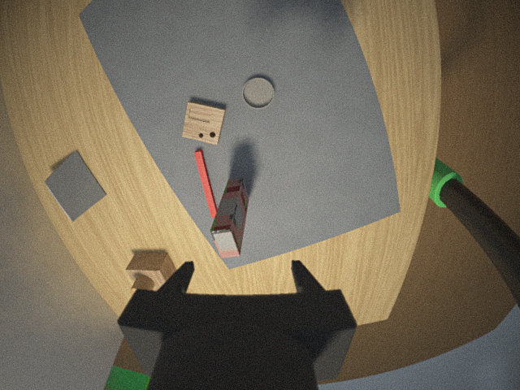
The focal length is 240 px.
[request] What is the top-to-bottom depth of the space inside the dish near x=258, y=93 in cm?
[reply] 1
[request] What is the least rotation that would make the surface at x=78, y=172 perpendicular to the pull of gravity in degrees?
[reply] 18
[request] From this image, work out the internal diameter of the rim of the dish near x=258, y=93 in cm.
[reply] 5
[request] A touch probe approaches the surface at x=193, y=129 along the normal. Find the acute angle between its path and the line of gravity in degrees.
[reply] 0
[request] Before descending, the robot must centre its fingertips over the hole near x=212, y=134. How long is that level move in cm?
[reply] 8
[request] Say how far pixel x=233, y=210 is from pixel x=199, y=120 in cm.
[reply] 17
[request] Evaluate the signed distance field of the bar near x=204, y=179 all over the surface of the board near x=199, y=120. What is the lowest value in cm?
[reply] 2
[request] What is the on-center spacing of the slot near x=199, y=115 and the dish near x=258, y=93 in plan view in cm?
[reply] 10
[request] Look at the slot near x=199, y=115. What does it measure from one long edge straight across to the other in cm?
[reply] 2
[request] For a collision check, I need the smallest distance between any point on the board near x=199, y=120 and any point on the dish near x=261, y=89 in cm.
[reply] 3
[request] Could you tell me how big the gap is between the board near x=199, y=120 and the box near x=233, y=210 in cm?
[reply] 8
